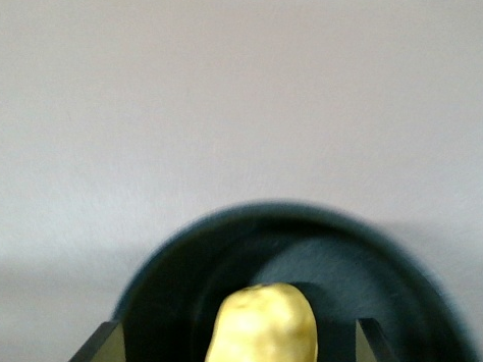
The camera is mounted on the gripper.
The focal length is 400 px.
The remaining forward travel before the fingers are even with the oval yellow potato is 0.020 m.
To point right at the oval yellow potato, I need to shift 0.008 m to the right and 0.027 m down.
